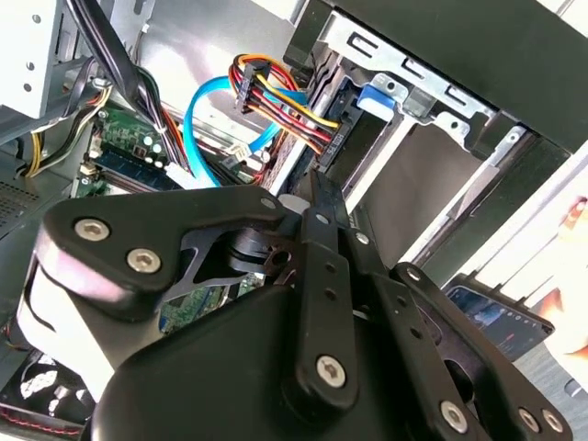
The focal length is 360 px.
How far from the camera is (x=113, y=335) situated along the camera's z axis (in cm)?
6.6

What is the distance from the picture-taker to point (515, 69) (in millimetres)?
140

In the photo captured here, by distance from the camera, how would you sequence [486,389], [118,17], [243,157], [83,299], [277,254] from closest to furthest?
[83,299] → [486,389] → [277,254] → [118,17] → [243,157]

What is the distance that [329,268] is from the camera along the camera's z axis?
3.72 inches

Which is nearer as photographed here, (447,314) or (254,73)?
(447,314)

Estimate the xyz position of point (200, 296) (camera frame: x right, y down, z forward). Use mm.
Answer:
(-106, 90, 419)

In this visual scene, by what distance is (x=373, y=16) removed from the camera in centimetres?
13.2

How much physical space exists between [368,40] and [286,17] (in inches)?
1.30

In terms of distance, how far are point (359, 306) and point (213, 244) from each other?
0.152ft

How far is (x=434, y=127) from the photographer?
10.62 inches

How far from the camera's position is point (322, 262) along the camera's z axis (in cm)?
9.4

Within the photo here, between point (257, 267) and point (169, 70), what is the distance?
25.8cm

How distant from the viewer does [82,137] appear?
12.88 inches

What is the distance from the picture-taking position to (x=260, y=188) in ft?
0.39

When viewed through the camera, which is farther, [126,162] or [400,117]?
[126,162]

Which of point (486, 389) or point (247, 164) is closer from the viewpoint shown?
point (486, 389)

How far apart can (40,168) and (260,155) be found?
0.21 m

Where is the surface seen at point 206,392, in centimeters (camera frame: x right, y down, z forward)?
(-1.4, 2.8, 5.9)

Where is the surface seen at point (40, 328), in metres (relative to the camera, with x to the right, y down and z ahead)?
(-0.054, 0.023, 0.077)

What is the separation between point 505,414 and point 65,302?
0.312 ft

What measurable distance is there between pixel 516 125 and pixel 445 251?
66 mm

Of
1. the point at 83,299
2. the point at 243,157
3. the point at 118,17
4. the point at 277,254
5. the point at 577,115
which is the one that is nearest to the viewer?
the point at 83,299

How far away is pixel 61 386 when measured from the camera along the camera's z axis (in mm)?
332
